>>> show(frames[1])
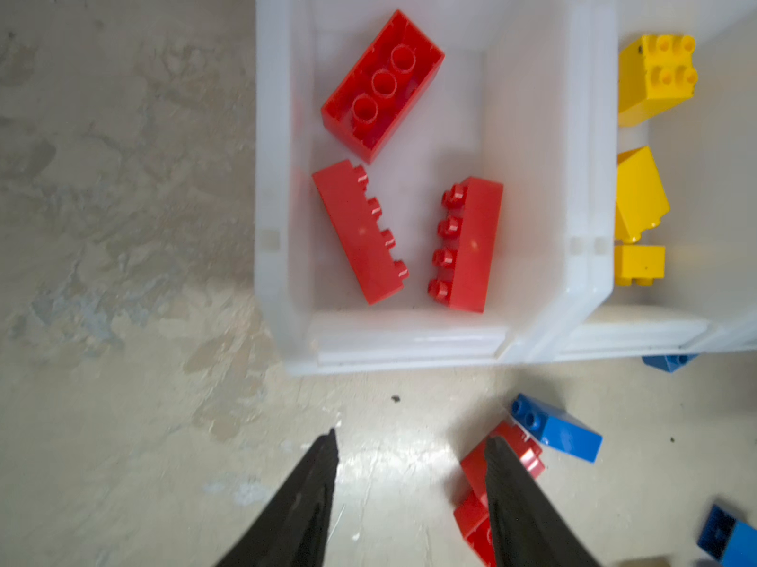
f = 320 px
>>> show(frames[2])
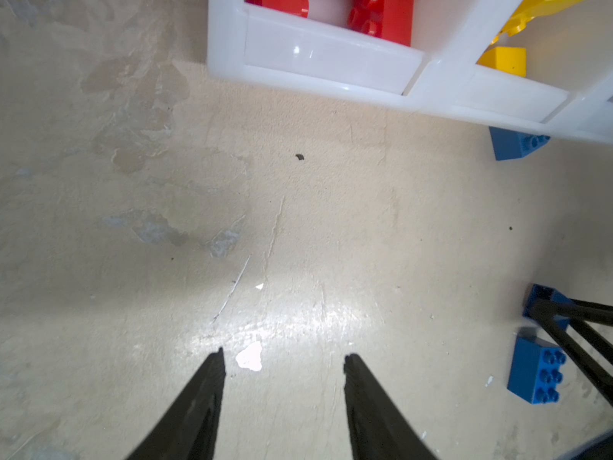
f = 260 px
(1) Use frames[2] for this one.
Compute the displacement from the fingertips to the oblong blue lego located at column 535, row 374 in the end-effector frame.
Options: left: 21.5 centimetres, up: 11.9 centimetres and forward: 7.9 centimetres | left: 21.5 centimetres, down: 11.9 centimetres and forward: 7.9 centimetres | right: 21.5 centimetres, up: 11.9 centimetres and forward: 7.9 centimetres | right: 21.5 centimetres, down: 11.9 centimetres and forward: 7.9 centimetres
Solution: right: 21.5 centimetres, down: 11.9 centimetres and forward: 7.9 centimetres
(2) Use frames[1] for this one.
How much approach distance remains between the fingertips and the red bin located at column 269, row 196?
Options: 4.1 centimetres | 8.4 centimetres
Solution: 4.1 centimetres
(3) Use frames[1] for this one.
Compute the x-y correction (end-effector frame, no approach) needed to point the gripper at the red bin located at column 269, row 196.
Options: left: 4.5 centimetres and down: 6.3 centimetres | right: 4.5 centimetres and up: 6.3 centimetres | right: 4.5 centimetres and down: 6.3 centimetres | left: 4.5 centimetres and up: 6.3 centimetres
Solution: left: 4.5 centimetres and up: 6.3 centimetres
